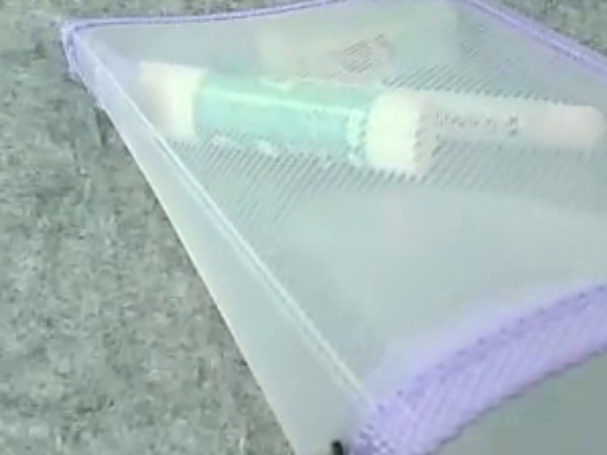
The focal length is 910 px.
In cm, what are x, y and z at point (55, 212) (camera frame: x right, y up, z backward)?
(-7.3, 0.4, -28.7)

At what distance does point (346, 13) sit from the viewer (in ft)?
0.99

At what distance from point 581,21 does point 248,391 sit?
0.17 meters

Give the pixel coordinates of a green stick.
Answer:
(329, 122)

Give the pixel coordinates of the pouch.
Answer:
(551, 244)

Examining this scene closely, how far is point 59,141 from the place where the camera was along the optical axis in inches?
11.49

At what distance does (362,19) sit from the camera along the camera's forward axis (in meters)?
0.30

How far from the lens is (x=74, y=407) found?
0.902 feet

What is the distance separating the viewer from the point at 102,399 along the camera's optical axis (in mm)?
276

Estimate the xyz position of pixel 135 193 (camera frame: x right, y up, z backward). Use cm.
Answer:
(-5.0, 1.0, -29.0)

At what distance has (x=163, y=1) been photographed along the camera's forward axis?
0.30 m

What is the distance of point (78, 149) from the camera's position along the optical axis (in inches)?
11.49

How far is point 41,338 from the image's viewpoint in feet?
0.92

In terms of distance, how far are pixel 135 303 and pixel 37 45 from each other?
0.274ft

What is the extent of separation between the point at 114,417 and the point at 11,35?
0.12 metres
